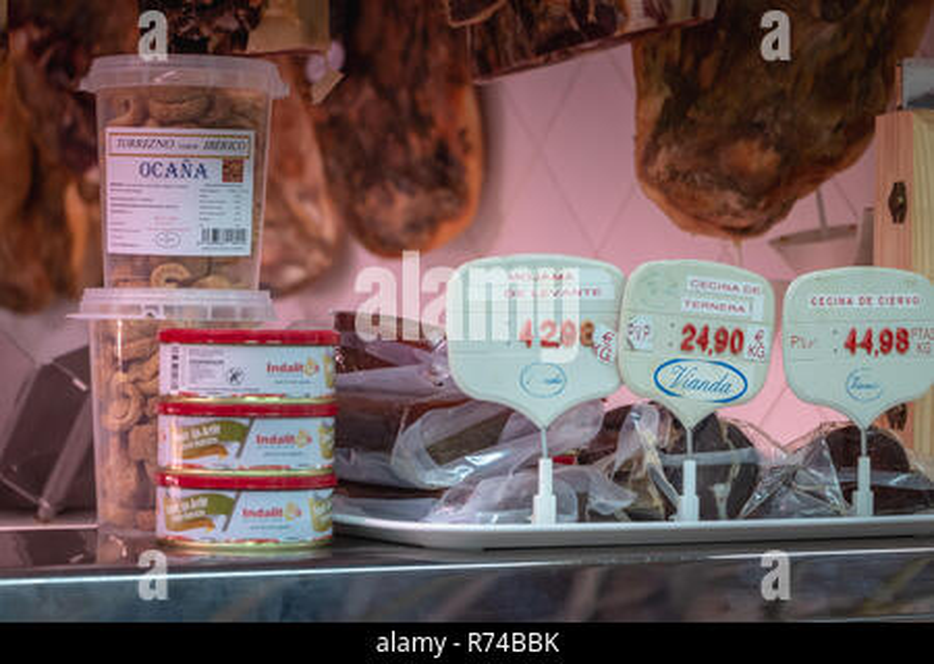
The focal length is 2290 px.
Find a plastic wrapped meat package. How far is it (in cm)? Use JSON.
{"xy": [434, 424], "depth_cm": 147.4}
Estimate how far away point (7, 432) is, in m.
1.99
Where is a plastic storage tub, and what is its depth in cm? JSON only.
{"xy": [142, 382], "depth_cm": 147.4}
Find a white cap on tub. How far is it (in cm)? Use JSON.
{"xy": [177, 303], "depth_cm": 147.0}
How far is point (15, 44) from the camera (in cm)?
199.2
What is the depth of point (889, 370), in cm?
150.4
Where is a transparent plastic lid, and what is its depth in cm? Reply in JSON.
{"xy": [185, 73], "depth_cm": 150.2}
